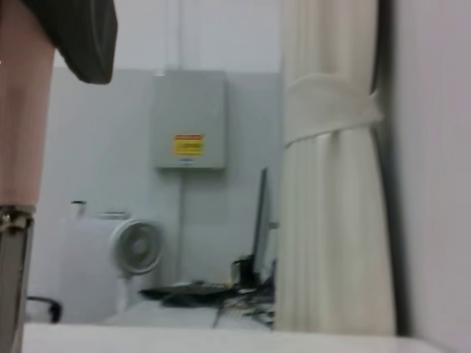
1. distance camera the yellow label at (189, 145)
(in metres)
Around 3.03 m.
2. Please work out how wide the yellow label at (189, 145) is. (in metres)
The yellow label at (189, 145): about 0.19 m.
